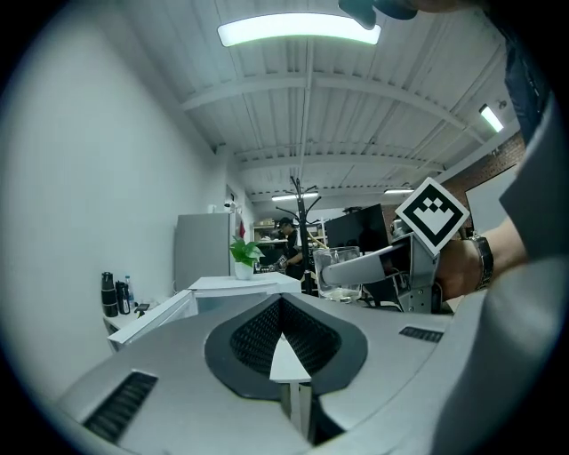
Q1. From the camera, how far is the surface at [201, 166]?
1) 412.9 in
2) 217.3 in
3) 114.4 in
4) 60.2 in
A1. 4

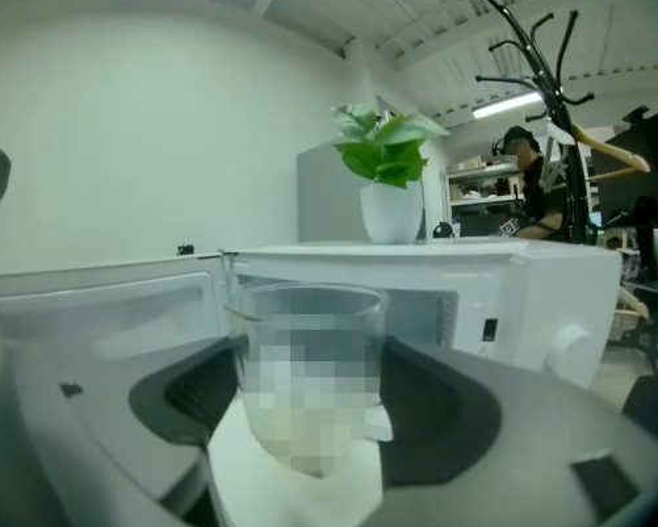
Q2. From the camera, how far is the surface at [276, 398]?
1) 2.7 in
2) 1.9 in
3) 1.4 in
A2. 1

